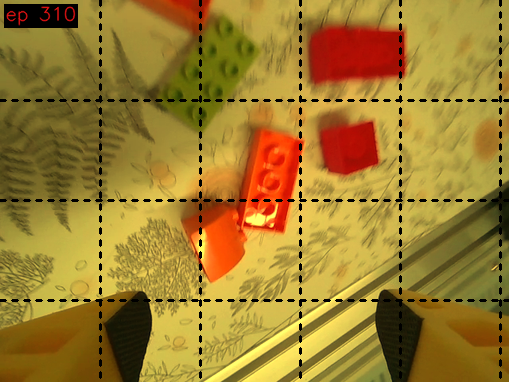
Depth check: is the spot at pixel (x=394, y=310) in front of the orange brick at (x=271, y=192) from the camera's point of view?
yes
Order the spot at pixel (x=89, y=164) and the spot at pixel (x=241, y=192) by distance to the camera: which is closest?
the spot at pixel (x=89, y=164)
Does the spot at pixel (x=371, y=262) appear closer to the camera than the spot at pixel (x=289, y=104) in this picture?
no
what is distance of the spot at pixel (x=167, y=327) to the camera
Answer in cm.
19.9 cm
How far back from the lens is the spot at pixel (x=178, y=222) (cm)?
19.2 cm
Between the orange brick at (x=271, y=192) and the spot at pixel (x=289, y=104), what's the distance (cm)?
6.1 cm
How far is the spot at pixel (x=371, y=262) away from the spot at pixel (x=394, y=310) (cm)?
18.7 cm
